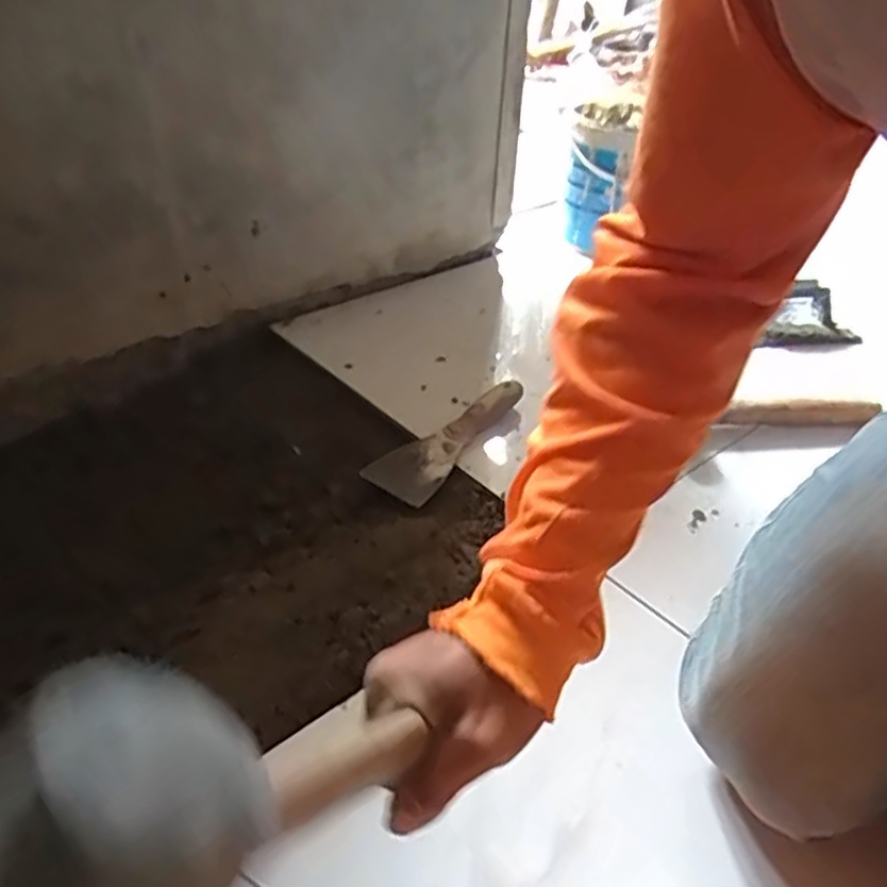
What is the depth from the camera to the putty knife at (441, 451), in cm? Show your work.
Opposite edges: (370, 483), (522, 386)
Physical size across the line of sight ≈ 17.9 cm
Apparent size = √((522 − 370)² + (483 − 386)²) = 180 px
Focal length ≈ 740 px
Distance = focal length × physical size / apparent size = 740 × 17.9 / 180 = 73.6 cm
